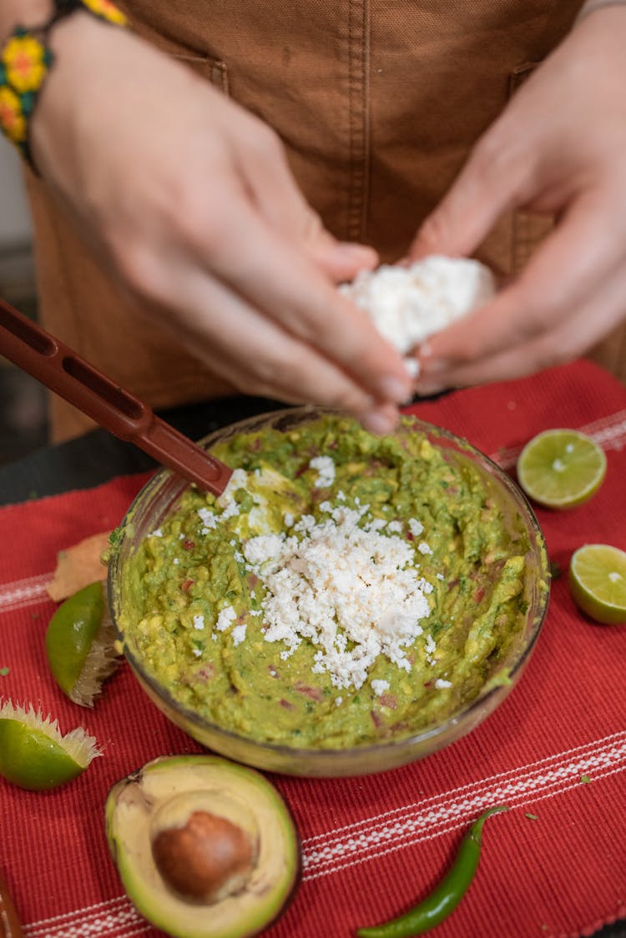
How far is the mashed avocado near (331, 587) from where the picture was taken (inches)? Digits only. 22.7
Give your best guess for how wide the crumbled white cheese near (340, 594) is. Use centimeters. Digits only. 8.5
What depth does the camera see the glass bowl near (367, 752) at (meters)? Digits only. 0.516
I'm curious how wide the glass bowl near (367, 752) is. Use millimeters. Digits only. 179
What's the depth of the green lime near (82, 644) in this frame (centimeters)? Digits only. 60.0
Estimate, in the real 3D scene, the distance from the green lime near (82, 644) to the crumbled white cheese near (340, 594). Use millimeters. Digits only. 123
